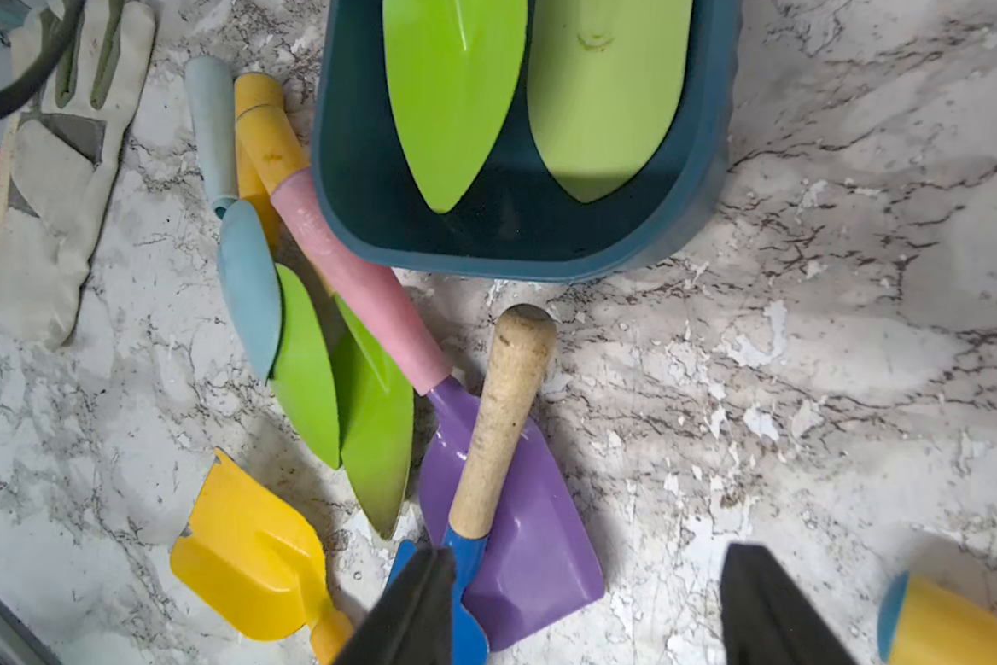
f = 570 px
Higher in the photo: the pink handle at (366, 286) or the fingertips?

the pink handle at (366, 286)

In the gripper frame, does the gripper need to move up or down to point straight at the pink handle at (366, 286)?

down

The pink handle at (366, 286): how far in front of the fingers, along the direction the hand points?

approximately 13.8 cm

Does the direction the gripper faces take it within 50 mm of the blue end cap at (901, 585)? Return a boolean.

false

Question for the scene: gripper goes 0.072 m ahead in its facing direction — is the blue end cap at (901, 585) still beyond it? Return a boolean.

false

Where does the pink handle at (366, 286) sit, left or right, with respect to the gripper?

left

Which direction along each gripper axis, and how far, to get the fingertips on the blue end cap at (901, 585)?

right 9.4 cm, then down 6.4 cm, then forward 4.7 cm

